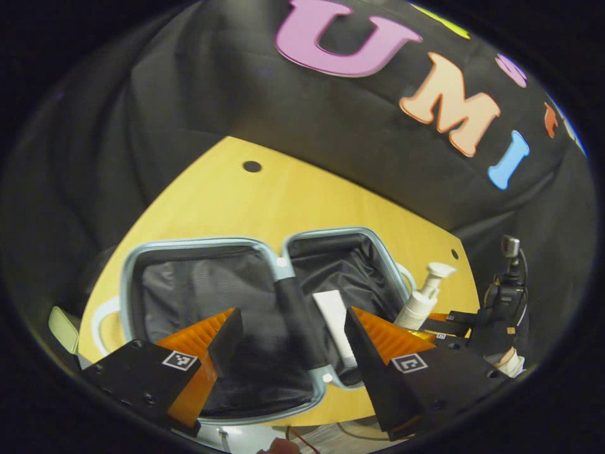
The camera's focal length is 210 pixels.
- line length the spot at pixel (302, 145) to the suitcase at pixel (197, 243) (millimeters): 447
- line length the spot at pixel (456, 245) to the spot at pixel (260, 301) (millimeters): 898
- line length the spot at pixel (158, 231) to the spot at pixel (309, 111) (millimeters): 479
- line length the spot at pixel (183, 316) to the spot at pixel (148, 140) (millimeters): 673
- the suitcase at pixel (197, 243) depth value (millimeters): 249
- distance from camera to the spot at pixel (148, 140) (millimeters): 490
- more distant of the spot at pixel (183, 316) / the spot at pixel (302, 145): spot at pixel (302, 145)
- shallower of the spot at pixel (309, 111) and the spot at pixel (456, 245): spot at pixel (309, 111)
